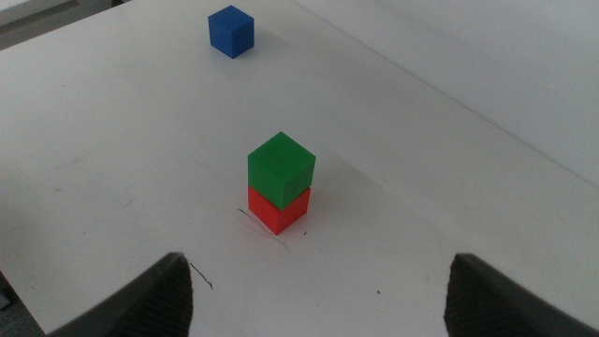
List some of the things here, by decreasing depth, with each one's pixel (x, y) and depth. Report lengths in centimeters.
- blue cube: [231, 30]; 63.6 cm
- red cube: [276, 220]; 46.1 cm
- green cube: [281, 168]; 41.9 cm

